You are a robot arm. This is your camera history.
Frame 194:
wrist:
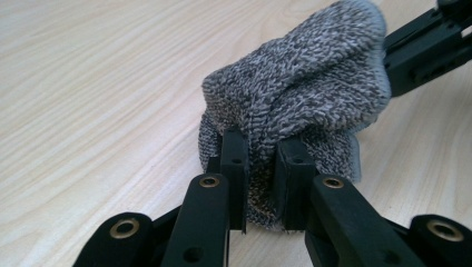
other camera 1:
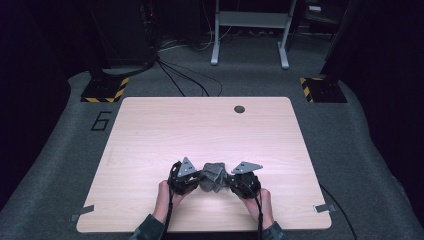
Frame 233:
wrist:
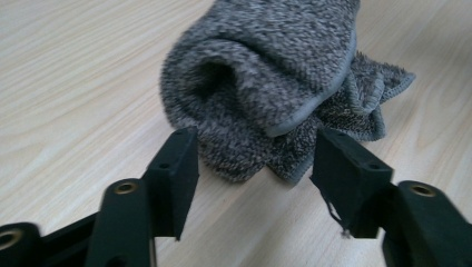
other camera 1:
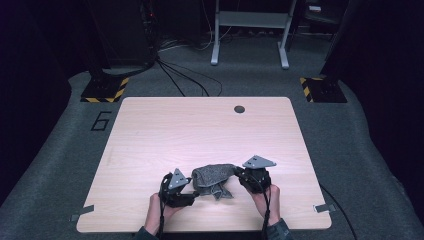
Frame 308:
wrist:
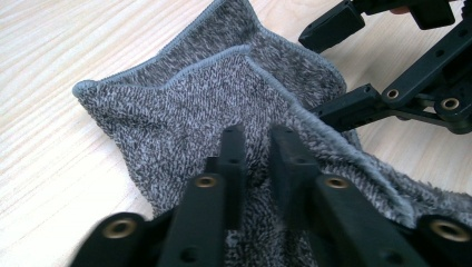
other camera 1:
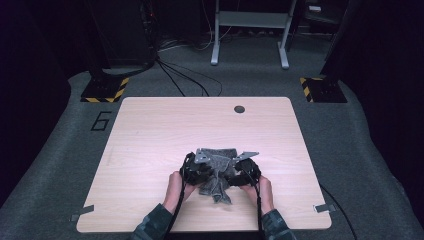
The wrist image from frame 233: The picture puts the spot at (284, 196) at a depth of 0.136 m.
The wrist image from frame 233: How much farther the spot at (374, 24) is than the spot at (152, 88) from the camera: 0.054 m.
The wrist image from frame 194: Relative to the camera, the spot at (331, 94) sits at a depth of 0.085 m.
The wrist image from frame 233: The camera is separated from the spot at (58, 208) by 0.128 m.
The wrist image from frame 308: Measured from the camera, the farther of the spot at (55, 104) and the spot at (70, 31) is the spot at (70, 31).
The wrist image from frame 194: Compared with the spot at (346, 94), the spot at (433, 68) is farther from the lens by 0.032 m.
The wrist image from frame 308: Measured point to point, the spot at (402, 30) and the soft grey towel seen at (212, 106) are 0.186 m apart.
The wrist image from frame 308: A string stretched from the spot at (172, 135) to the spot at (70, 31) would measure 0.148 m.
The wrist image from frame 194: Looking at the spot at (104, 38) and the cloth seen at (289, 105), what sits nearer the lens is the cloth seen at (289, 105).
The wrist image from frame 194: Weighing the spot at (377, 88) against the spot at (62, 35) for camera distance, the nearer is the spot at (377, 88).
